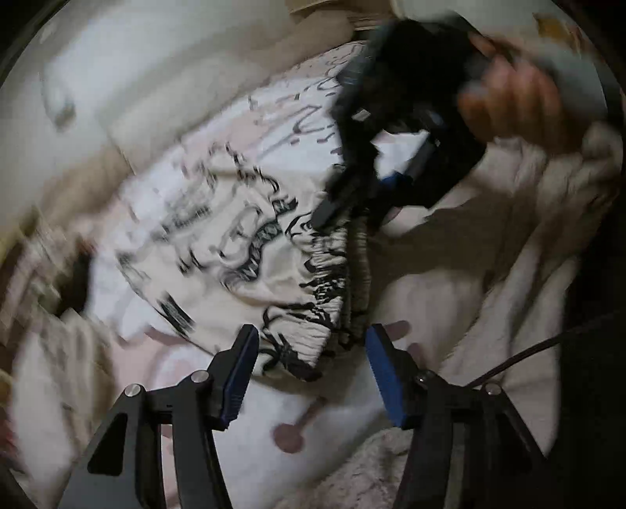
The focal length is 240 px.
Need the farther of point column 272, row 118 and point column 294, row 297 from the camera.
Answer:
Point column 272, row 118
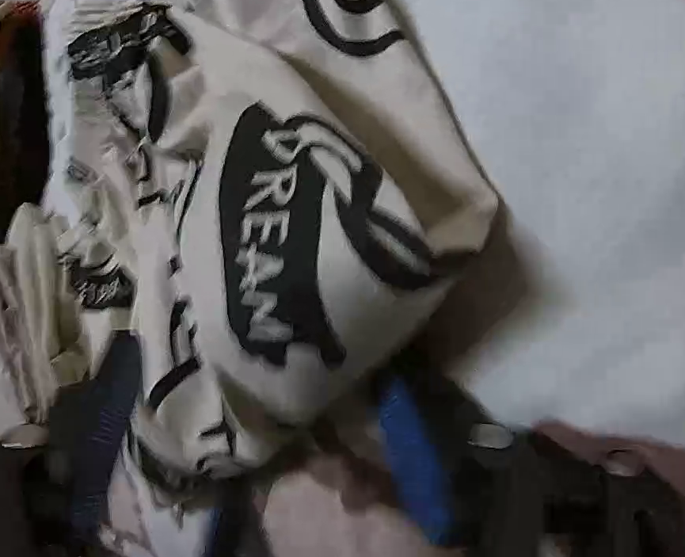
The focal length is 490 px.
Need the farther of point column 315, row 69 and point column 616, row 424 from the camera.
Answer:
Point column 315, row 69
